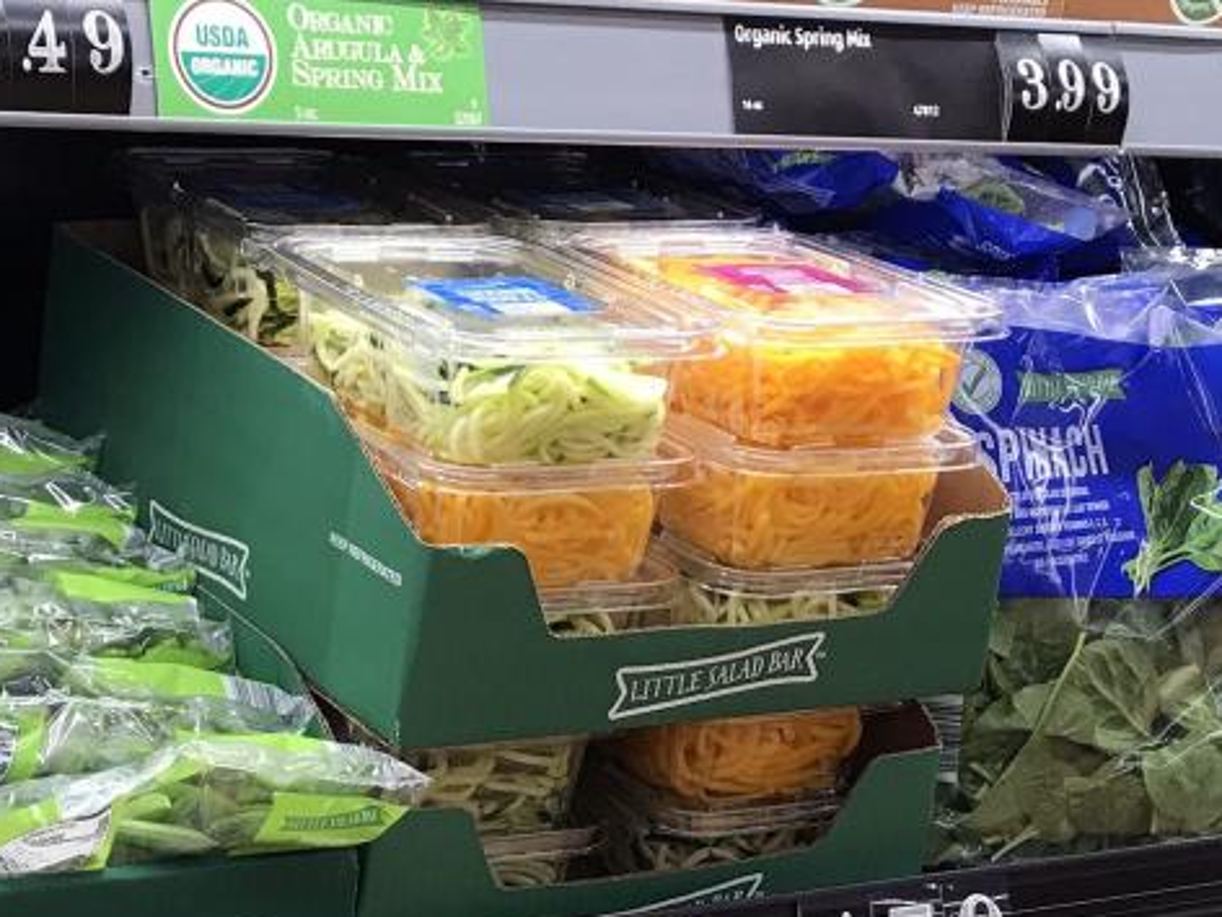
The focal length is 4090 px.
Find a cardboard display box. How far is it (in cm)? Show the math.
Position in the image: (446, 599)
Edge pixels: (42, 397), (966, 685)
Span in pixels = √((966 - 42)² + (685 - 397)²) = 968 px
Physical span ≈ 34.7 cm
Distance = focal length · physical span / span in pixels = 4090 · 34.7 / 968 = 146.6 cm
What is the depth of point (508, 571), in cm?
138.2
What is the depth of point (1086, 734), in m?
1.608
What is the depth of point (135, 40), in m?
1.326
